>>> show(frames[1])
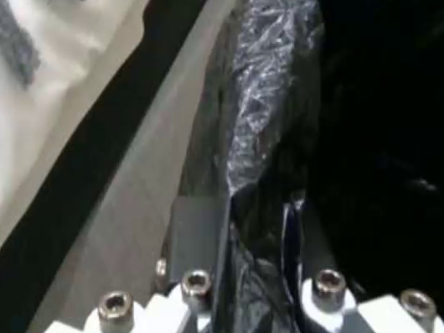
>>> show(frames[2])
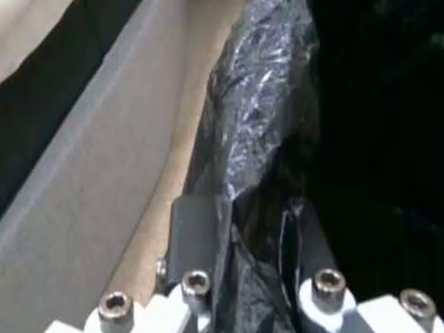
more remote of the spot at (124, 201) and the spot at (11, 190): the spot at (124, 201)
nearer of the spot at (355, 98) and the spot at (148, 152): the spot at (355, 98)
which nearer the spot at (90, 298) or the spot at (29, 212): the spot at (29, 212)
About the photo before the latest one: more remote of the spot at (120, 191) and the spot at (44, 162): the spot at (120, 191)
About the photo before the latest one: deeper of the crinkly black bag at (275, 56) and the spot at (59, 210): the spot at (59, 210)
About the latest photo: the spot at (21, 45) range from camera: 44.3 centimetres
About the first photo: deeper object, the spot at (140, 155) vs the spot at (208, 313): the spot at (140, 155)
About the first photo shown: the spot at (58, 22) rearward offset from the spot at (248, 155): 19.0 centimetres
